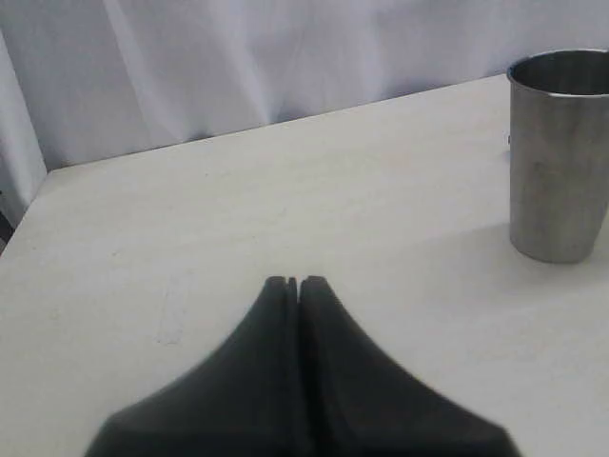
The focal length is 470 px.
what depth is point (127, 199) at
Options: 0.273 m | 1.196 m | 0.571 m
0.571 m

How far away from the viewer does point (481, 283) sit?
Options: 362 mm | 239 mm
362 mm

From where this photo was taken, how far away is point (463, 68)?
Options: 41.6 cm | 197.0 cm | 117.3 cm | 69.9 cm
69.9 cm

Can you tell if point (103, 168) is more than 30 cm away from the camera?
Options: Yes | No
Yes

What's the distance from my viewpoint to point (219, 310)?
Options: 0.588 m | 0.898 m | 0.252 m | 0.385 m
0.385 m

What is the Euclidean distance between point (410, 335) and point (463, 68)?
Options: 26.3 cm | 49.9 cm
49.9 cm

